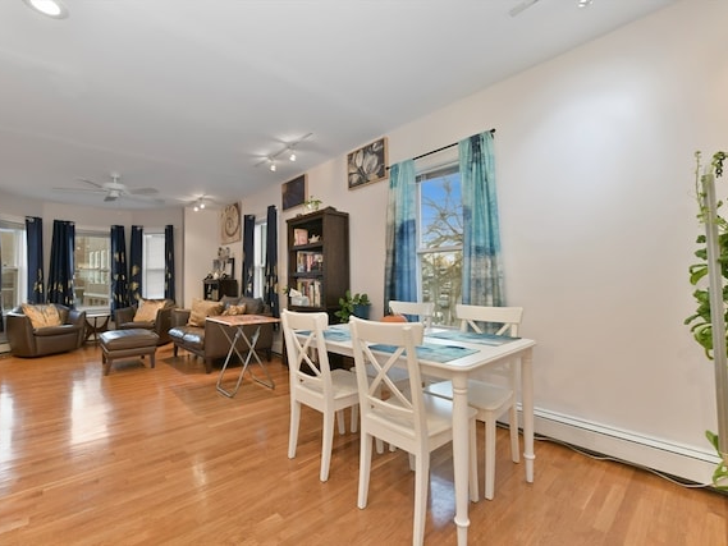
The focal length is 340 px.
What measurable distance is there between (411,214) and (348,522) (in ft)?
8.24

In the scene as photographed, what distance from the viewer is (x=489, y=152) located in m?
2.79

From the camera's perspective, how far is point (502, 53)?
2.42 m

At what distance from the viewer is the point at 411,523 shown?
5.32 feet

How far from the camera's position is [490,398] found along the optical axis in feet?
6.19

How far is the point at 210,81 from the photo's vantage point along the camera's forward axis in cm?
255

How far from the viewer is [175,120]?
3162 mm

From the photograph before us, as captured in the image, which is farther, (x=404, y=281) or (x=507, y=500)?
(x=404, y=281)

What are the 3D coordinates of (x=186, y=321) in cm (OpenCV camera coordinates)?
(-289, 78, 539)

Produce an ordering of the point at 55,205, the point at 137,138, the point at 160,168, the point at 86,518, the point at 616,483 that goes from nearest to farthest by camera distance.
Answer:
the point at 86,518 < the point at 616,483 < the point at 137,138 < the point at 160,168 < the point at 55,205

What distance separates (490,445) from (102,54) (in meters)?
3.39

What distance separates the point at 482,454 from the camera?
7.42 feet

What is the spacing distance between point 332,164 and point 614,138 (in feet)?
9.51

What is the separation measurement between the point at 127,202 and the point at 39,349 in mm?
2875

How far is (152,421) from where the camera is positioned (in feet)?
8.90

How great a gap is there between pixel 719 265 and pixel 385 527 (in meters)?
1.92

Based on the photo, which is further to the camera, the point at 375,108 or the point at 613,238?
the point at 375,108

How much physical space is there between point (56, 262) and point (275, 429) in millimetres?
6165

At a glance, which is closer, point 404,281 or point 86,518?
point 86,518

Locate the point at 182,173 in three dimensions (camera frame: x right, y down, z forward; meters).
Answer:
(-2.57, -1.41, 4.68)

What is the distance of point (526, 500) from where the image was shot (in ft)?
5.95

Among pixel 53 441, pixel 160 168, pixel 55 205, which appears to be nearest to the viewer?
pixel 53 441

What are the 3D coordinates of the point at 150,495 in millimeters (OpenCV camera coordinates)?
(-1152, 1196, 1780)
